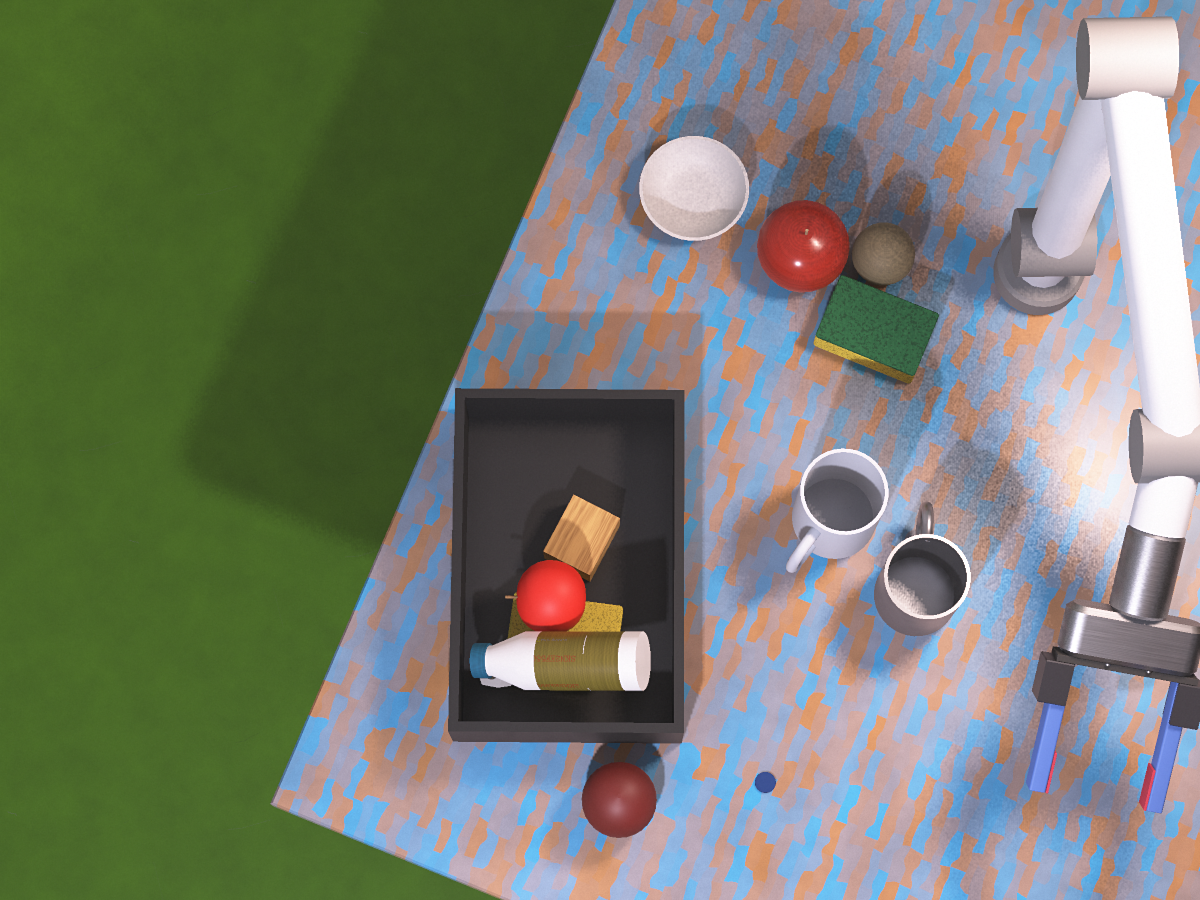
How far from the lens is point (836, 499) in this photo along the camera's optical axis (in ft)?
7.937

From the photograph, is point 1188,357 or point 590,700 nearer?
point 1188,357

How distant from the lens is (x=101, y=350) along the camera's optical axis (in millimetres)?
3349

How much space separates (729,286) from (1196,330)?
1.391 ft

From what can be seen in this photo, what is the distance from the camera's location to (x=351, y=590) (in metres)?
3.281

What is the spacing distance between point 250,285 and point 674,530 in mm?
1172

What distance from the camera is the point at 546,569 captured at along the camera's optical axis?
7.600ft

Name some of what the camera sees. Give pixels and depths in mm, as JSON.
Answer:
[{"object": "mug", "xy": [837, 506], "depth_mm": 2418}, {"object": "block", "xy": [582, 537], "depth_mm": 2380}]

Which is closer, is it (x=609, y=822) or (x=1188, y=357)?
(x=1188, y=357)

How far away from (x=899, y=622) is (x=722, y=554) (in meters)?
0.171

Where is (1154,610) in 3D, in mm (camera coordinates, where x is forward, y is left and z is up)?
(2172, -443, -128)

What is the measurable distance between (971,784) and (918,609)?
160mm

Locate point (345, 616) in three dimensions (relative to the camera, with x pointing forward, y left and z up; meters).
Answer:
(3.274, 0.307, -0.201)

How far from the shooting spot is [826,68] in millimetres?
2514

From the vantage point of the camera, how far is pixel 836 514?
7.927 ft

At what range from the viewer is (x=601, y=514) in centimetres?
238.4

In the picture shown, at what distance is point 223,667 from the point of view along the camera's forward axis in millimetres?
3260

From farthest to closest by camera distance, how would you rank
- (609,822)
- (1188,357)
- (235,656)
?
(235,656), (609,822), (1188,357)
